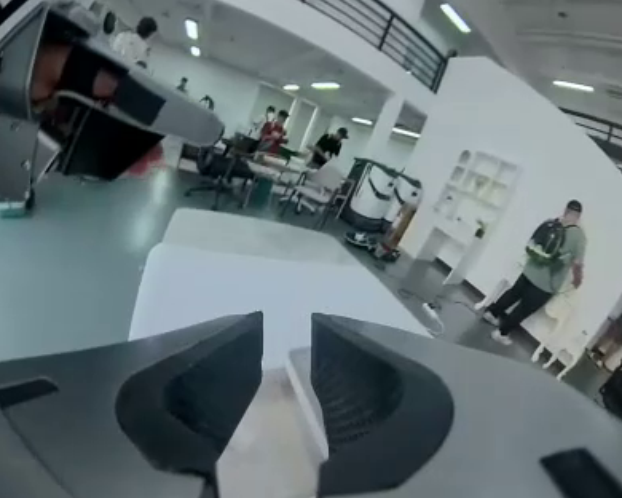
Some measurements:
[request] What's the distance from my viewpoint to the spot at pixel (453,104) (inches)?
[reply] 126.7 inches
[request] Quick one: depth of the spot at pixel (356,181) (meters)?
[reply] 3.362 meters
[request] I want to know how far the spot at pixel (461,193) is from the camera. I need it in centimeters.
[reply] 317.4 centimeters
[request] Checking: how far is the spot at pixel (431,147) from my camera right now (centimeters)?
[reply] 359.3 centimeters
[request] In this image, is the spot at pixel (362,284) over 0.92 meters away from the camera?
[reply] No
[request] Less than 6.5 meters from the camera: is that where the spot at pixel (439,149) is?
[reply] Yes
